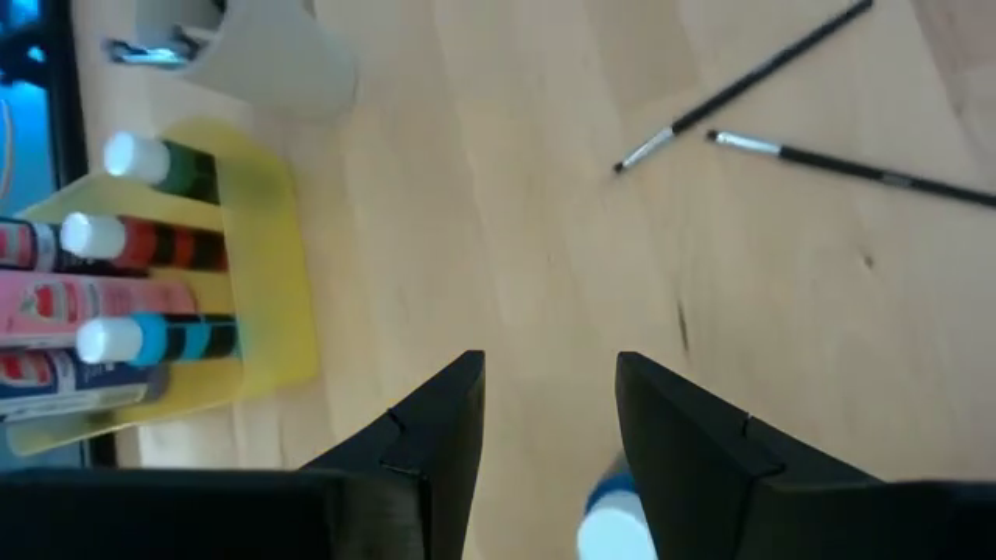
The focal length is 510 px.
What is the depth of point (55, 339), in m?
0.319
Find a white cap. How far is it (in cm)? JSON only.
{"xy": [109, 335], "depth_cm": 28.9}
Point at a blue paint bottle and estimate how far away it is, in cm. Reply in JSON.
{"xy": [143, 339], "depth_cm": 30.4}
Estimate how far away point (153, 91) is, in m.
0.445
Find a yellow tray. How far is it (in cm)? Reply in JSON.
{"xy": [265, 290], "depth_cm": 31.7}
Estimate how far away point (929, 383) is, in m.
0.220
